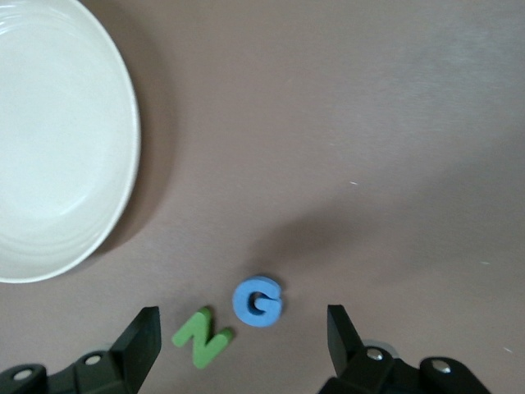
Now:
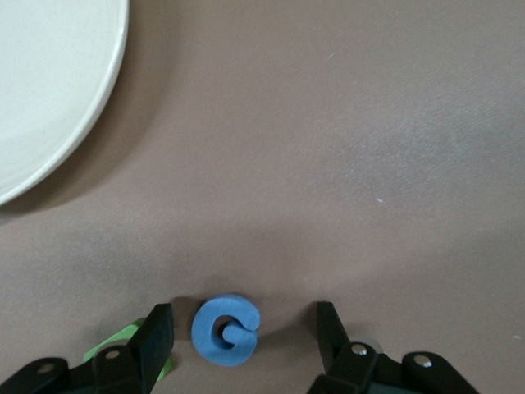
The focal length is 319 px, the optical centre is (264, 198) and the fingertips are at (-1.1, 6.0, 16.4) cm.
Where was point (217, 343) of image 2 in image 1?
[253, 312]
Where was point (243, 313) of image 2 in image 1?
[267, 289]
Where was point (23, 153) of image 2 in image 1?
[93, 211]
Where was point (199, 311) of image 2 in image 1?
[235, 292]
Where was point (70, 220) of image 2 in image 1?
[137, 249]
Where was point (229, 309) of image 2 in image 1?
[256, 287]
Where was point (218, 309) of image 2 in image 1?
[249, 289]
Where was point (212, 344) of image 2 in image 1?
[249, 313]
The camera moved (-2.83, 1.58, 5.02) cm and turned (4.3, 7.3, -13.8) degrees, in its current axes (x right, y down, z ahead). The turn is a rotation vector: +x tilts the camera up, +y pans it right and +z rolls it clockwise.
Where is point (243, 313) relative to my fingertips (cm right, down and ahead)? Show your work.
In image 1: (267, 289)
Lens distortion: small
Corrected for the turn = (267, 289) rotated by (-4.3, -7.3, 13.8) degrees = (200, 310)
Disparity in x = 200 − 243 = -43 px
Pixels from centre = 200 − 264 = -64 px
Depth = (focal length × move right − pixels from centre × move ahead) ÷ disparity = (319 × (-2.83) − (-64) × 5.02) ÷ (-43) = (-902.77 − (-321.28)) ÷ (-43) = -581.49 ÷ (-43) = 13.5 cm
Right of the camera = (x − centre x) × depth ÷ focal length = (243 − 264) × 13.5 ÷ 319 = -0.9 cm
Down from the camera = (y − centre y) × depth ÷ focal length = (313 − 198) × 13.5 ÷ 319 = 4.9 cm
Offset = (right, down, depth) − fingertips = (-0.9, 4.9, 13.5) − (-1.1, 6.0, 16.4) = (0.2, -1.1, -2.9) cm
Would closing now pinch that exact spot? maybe
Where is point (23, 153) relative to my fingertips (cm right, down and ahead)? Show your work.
In image 1: (93, 211)
Lens distortion: small
Corrected for the turn = (93, 211) rotated by (-4.3, -7.3, 13.8) degrees = (36, 187)
Disparity in y = 187 − 153 = 34 px
Pixels from centre = 187 − 198 = -11 px
Depth = (focal length × move down − pixels from centre × move ahead) ÷ disparity = (319 × 1.58 − (-11) × 5.02) ÷ 34 = (504.02 − (-55.22)) ÷ 34 = 559.24 ÷ 34 = 16.4 cm
Right of the camera ≈ -12.6 cm
Down from the camera ≈ -2.4 cm
Offset = (right, down, depth) − fingertips = (-12.6, -2.4, 16.4) − (-1.1, 6.0, 16.4) = (-11.5, -8.4, 0.0) cm
Would closing now pinch that exact spot? no
